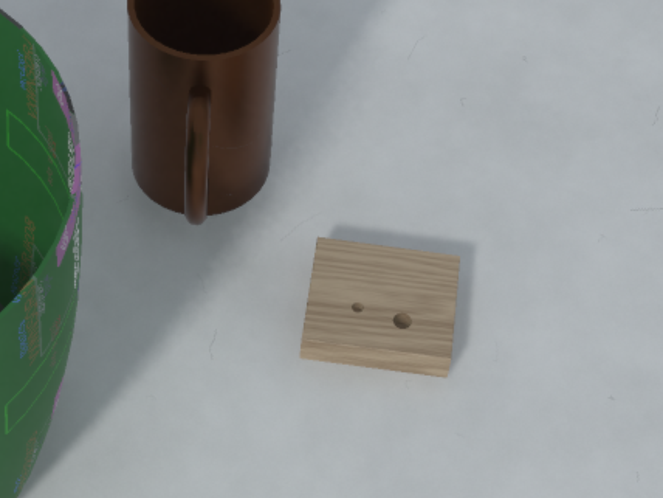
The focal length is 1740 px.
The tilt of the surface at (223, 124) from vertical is 0 degrees.
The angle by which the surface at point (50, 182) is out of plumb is 5 degrees.
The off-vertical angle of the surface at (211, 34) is 0 degrees.
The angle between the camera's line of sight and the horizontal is 54 degrees.
